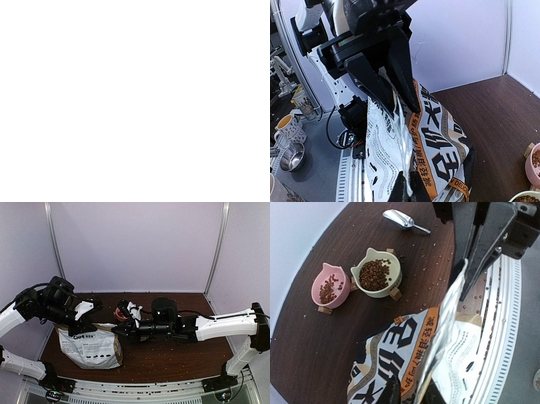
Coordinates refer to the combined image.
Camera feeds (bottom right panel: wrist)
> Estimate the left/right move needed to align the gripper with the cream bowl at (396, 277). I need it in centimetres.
3.3 centimetres to the left
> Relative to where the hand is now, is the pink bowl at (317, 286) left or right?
Left
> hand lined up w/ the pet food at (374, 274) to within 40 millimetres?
No
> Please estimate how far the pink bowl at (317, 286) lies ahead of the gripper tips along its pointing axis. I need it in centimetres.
31.4 centimetres
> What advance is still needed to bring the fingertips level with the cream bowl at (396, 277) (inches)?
11.0 inches
